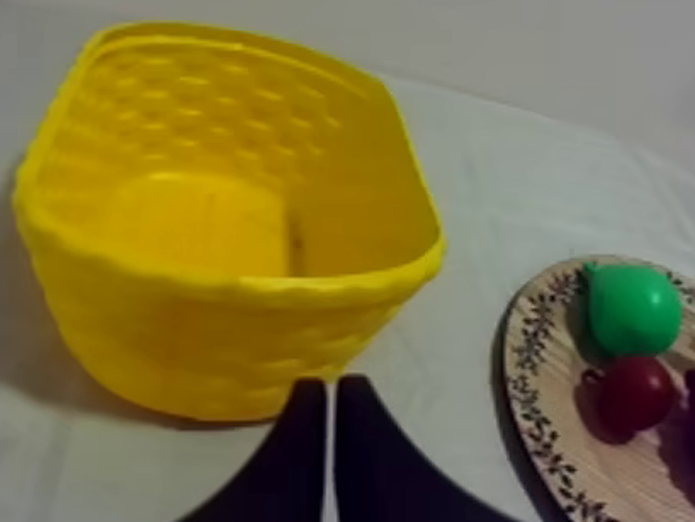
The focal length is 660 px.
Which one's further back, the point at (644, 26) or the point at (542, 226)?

the point at (644, 26)

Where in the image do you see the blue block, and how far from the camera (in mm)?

no blue block in this image

